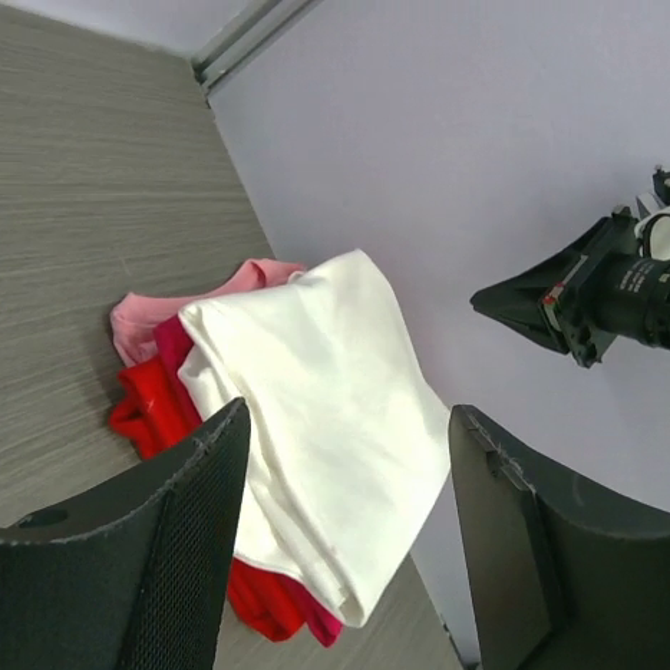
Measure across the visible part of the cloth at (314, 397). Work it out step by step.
Physical size ~ 22.5 cm
Endpoints: (279, 287), (378, 600)
Apparent size = sqrt((378 - 279)**2 + (600 - 287)**2) = 328 px
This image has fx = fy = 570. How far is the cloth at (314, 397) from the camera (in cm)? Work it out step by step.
Distance from the camera = focal length * physical size / apparent size = 570 * 22.5 / 328 = 39.1 cm
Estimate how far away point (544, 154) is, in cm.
46.7
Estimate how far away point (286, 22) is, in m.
0.542
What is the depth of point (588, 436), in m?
0.504
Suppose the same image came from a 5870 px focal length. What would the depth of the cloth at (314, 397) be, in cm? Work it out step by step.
Distance from the camera = focal length * physical size / apparent size = 5870 * 22.5 / 328 = 402.7 cm
